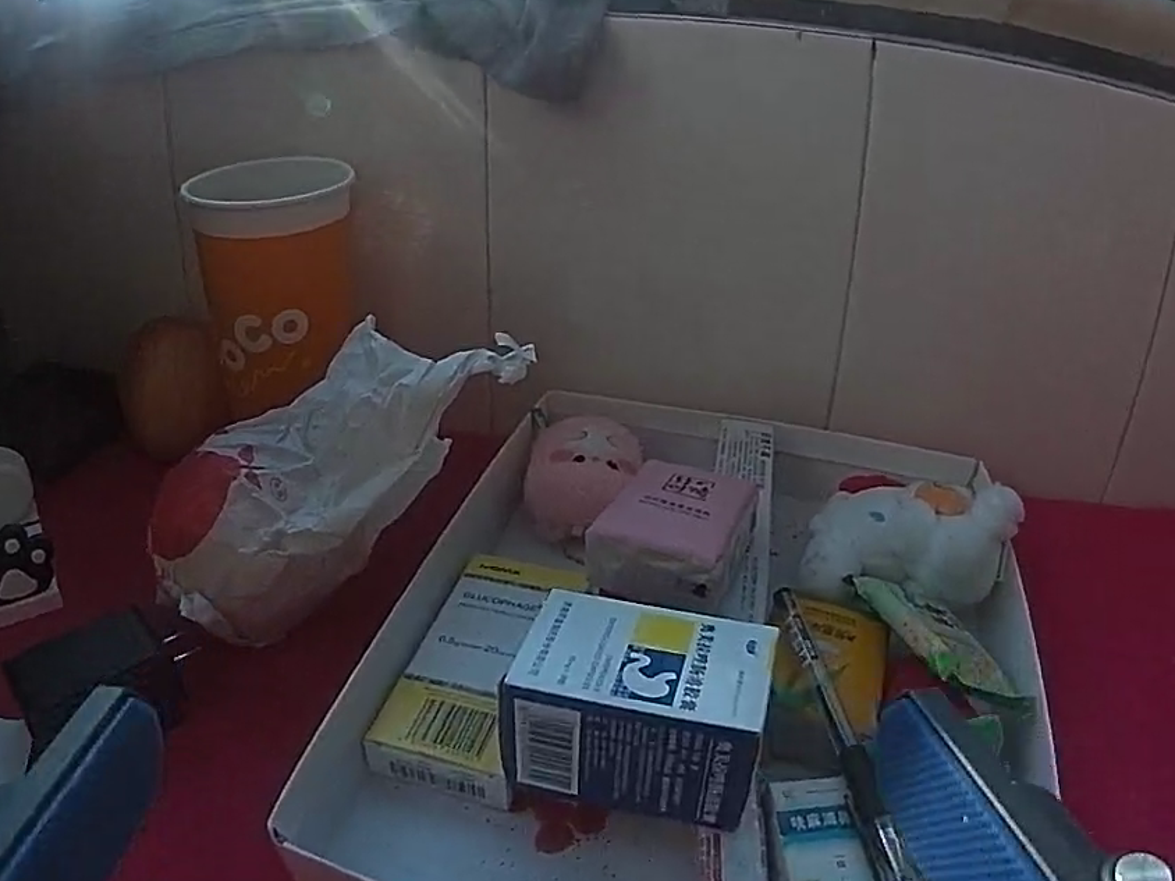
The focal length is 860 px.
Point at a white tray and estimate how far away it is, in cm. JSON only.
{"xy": [414, 858], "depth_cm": 27.2}
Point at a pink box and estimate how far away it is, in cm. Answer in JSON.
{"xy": [668, 537], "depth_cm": 30.2}
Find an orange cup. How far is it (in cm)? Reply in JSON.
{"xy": [266, 223], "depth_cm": 37.4}
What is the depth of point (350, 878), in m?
0.23
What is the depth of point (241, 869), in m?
0.27
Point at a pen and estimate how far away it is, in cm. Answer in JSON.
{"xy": [877, 851], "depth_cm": 23.6}
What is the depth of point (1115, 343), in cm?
40.6
